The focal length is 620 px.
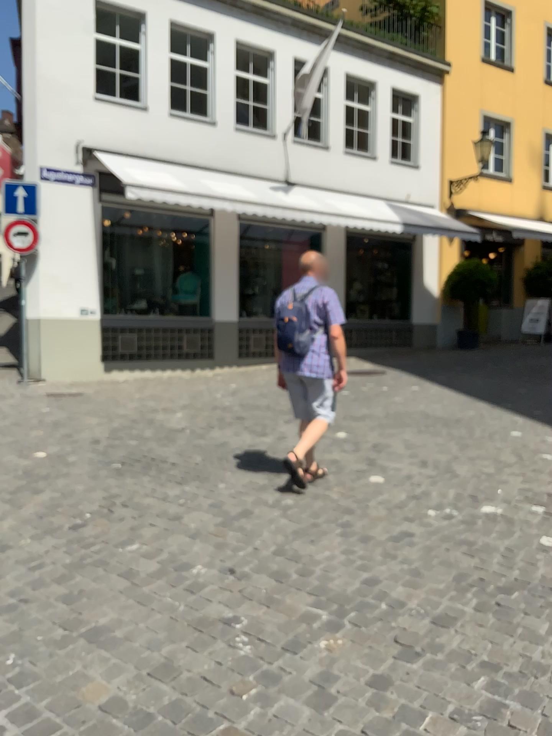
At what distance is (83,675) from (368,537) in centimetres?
173

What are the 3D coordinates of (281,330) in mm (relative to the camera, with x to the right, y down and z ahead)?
(31, -241, 4262)

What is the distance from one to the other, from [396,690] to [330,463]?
2787 mm

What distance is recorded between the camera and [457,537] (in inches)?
138

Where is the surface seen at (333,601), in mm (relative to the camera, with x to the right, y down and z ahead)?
(249, 1039, 2750)

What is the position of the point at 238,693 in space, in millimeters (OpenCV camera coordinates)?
(-133, 1127, 2143)

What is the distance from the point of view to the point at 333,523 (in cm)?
367

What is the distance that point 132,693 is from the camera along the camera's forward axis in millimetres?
2137

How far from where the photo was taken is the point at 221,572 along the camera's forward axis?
3.03m

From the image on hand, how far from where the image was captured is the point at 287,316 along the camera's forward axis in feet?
13.8

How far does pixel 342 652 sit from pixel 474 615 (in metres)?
0.67

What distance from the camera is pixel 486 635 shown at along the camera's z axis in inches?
98.7

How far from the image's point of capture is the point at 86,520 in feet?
12.1

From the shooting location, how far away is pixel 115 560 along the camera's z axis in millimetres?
3166

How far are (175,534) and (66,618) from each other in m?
0.94

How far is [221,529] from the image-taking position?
357 cm
